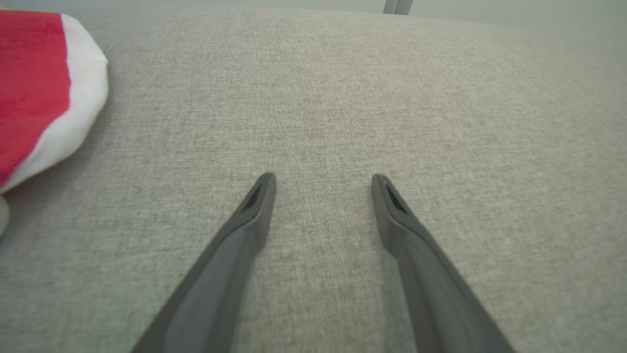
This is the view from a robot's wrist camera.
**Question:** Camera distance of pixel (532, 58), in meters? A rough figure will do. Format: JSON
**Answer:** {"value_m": 0.22}

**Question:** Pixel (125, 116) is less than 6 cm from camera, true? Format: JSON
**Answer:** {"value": false}

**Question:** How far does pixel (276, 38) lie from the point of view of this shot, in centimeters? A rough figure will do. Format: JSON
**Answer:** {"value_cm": 19}

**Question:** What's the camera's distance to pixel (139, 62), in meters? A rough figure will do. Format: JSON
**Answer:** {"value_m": 0.15}

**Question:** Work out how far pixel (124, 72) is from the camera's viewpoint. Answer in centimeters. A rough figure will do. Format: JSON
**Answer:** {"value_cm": 14}

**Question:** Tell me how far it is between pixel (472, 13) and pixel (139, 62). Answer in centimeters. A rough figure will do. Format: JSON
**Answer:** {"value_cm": 77}

